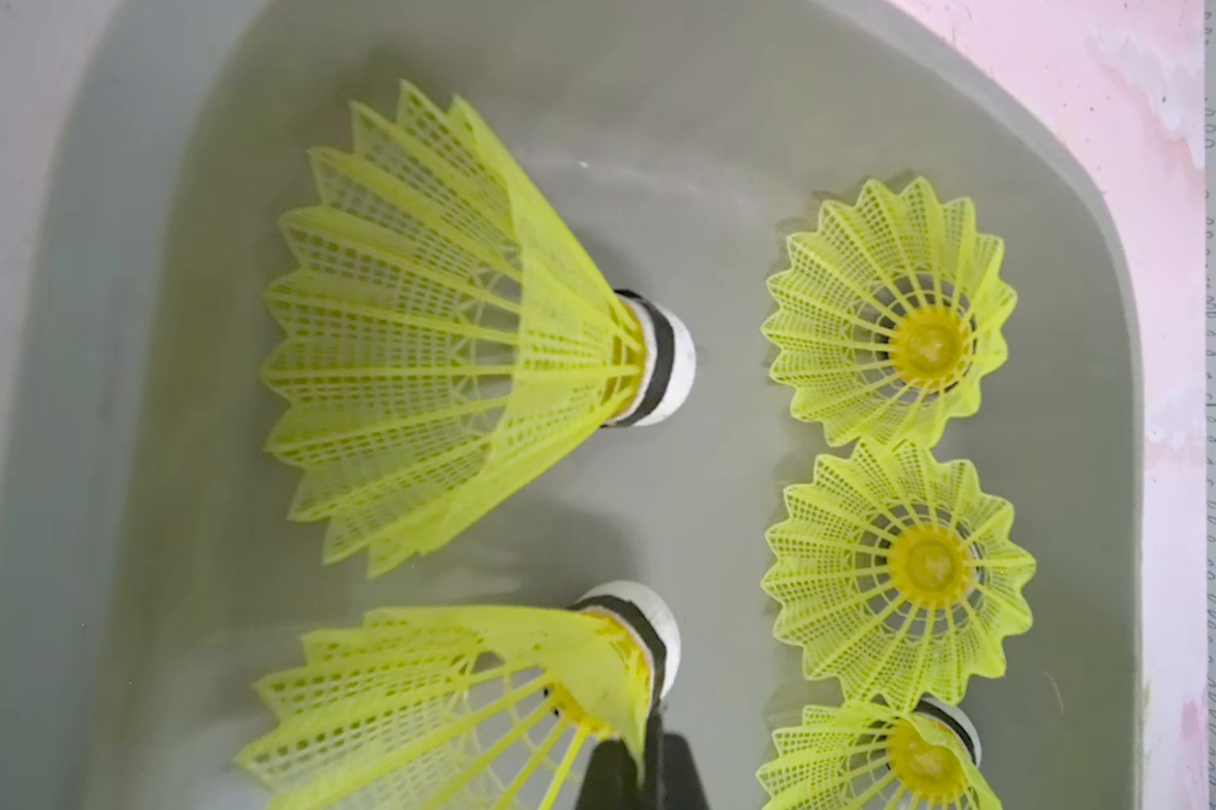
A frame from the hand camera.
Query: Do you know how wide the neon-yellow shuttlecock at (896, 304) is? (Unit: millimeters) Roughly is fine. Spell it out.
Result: Fifty-eight millimetres
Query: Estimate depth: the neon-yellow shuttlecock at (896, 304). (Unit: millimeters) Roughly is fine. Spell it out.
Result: One hundred ninety-nine millimetres
